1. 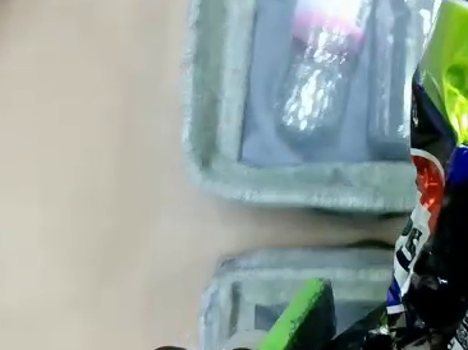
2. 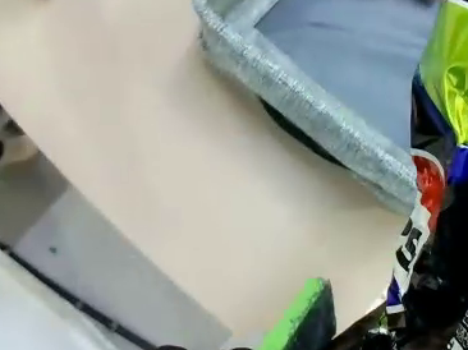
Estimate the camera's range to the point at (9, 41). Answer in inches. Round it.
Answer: 14
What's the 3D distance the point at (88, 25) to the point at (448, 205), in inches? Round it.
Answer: 13
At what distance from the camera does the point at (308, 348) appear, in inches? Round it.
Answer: 5
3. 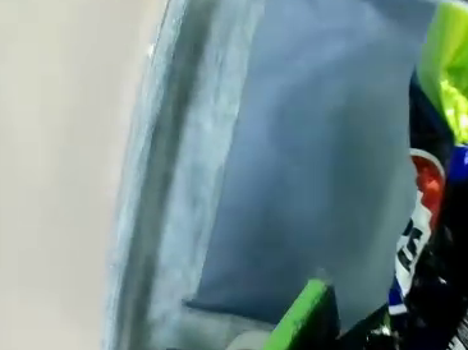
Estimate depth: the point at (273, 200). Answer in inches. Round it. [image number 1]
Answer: 10
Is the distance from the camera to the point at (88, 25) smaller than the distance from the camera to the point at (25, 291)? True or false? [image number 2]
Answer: True
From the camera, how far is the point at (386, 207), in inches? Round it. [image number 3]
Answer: 10
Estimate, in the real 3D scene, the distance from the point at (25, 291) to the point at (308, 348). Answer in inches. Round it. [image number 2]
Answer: 38
